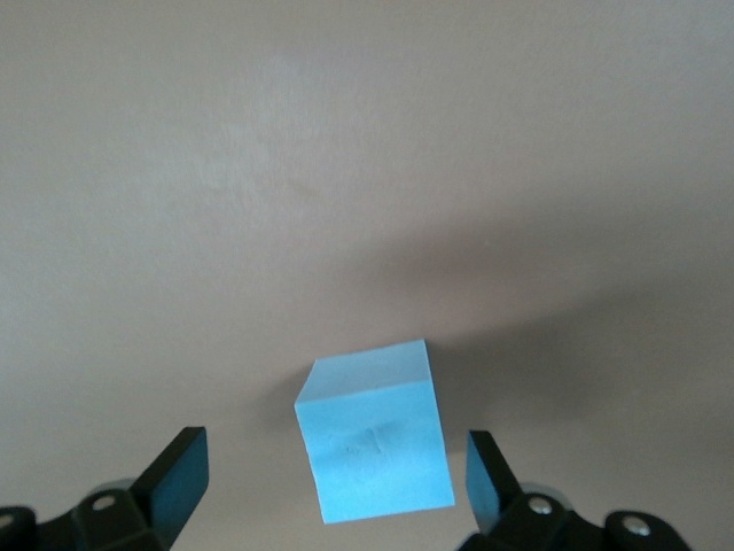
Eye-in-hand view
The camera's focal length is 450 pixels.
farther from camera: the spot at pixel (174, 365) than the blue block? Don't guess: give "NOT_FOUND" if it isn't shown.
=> Yes
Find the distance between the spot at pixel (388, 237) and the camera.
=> 236 millimeters
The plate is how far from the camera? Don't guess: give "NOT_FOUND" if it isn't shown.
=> NOT_FOUND
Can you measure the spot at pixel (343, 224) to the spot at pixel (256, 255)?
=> 51 millimeters
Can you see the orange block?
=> No
